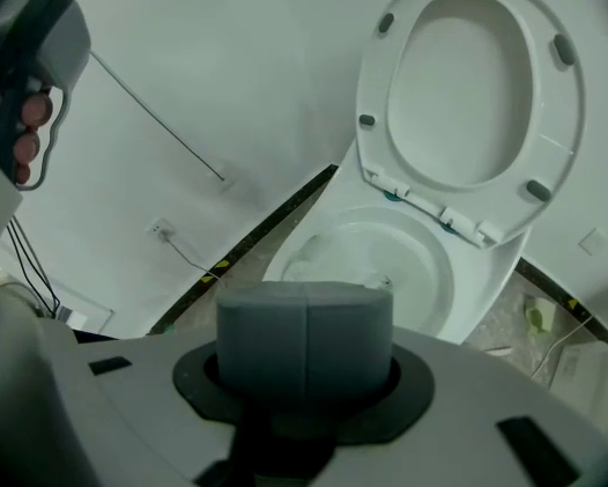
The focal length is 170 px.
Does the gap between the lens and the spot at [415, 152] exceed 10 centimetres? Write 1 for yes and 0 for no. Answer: 1
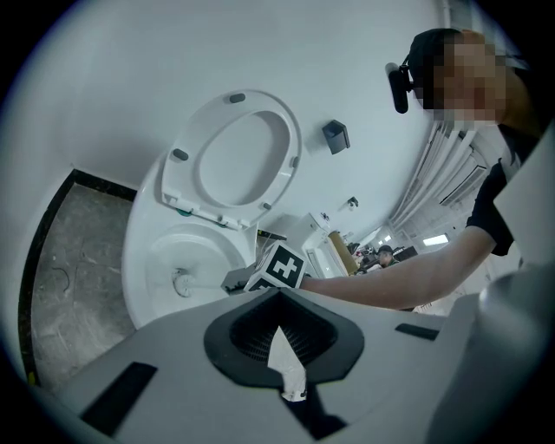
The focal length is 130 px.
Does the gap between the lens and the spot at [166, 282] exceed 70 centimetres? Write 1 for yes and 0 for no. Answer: 0
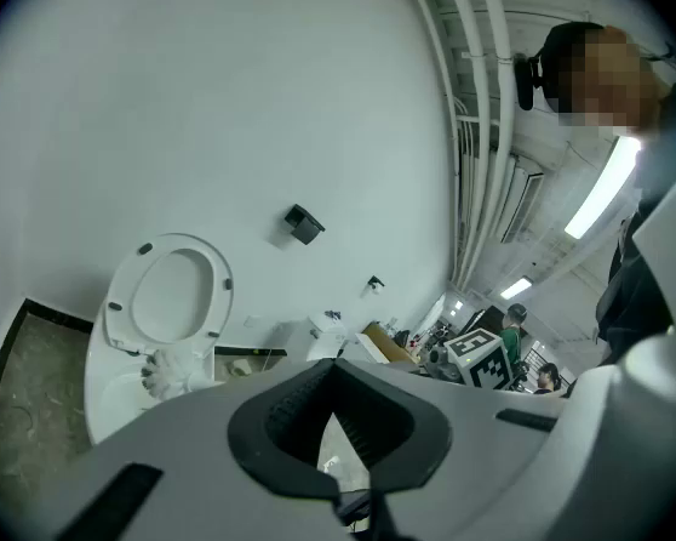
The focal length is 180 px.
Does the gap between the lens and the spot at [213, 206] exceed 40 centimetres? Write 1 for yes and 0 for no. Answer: 1
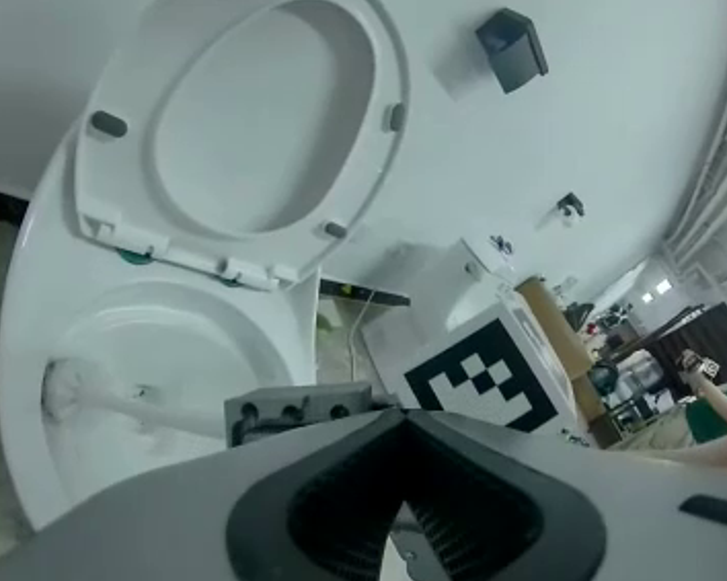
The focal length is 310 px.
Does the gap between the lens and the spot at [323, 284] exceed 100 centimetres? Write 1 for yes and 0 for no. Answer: 1
